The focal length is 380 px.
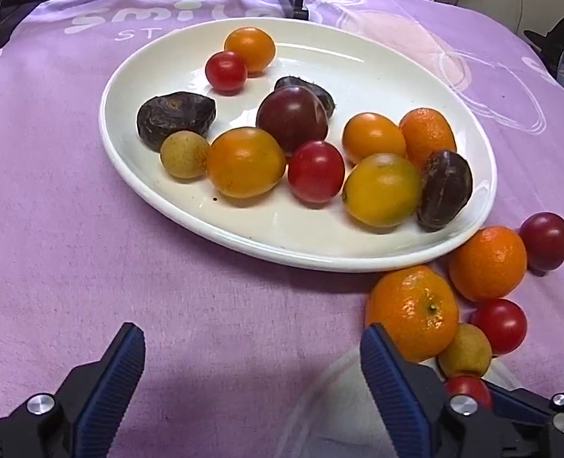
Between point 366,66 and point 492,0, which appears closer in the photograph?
point 366,66

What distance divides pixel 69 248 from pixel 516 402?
0.739 ft

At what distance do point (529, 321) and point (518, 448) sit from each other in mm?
159

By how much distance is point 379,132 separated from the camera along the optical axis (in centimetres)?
20.9

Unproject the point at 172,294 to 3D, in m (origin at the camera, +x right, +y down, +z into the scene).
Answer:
(-0.050, 0.030, 0.166)

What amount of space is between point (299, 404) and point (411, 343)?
2.09 inches

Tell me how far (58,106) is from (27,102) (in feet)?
0.102

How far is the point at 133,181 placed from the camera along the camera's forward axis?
0.158m

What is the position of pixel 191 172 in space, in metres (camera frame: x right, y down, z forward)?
(-0.046, -0.029, 0.189)

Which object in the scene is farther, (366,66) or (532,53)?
(532,53)

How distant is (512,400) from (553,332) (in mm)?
90

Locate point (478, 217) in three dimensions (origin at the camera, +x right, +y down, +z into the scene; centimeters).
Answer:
(10.5, -0.6, 18.2)

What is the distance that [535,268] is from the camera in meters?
0.210

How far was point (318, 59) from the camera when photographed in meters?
0.302

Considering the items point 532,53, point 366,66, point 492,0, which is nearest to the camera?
point 366,66

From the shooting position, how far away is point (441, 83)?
10.80 inches

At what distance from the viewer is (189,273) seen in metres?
0.174

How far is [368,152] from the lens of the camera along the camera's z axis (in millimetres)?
210

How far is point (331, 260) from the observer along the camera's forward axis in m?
0.149

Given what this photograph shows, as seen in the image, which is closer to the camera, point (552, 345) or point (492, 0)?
point (552, 345)

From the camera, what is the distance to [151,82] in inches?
9.44

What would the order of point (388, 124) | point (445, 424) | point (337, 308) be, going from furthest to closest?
1. point (388, 124)
2. point (337, 308)
3. point (445, 424)

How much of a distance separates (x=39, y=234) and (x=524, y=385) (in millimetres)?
276
